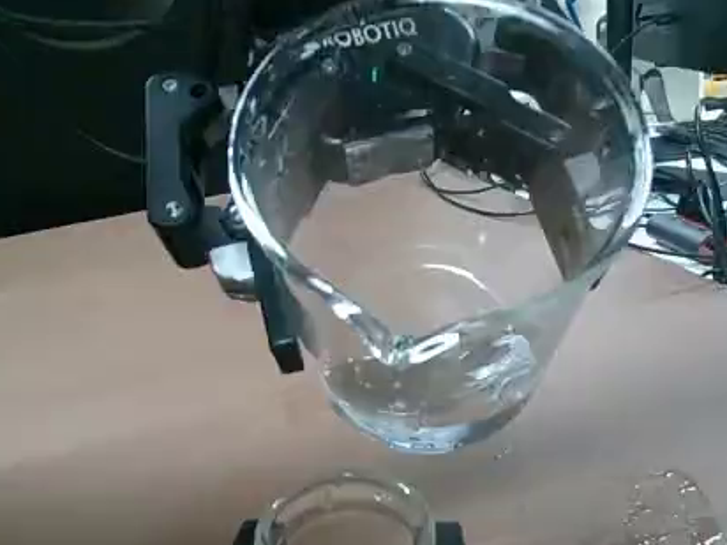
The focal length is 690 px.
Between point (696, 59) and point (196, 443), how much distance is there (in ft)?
3.109

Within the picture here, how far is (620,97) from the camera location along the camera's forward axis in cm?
17.1

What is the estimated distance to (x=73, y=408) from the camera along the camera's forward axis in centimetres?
57.1

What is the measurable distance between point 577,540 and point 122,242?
0.912 metres

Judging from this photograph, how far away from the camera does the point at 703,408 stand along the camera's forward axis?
0.438m

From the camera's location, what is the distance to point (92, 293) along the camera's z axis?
85.7 centimetres

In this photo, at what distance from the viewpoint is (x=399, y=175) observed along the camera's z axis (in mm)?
207

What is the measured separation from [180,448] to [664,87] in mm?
1268

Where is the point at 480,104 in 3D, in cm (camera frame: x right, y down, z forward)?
(3.3, -4.6, 19.3)

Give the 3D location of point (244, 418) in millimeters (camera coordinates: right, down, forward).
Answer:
(-90, 111, 513)

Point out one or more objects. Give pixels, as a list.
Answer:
- beaker (440, 224)

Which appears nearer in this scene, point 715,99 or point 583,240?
point 583,240

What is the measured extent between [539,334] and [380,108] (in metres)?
0.079

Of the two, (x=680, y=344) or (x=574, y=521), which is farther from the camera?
(x=680, y=344)

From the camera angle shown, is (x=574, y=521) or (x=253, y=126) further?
(x=574, y=521)

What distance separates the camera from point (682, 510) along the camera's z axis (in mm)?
351

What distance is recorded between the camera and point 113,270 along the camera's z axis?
0.946m

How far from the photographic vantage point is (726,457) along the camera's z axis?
386 millimetres
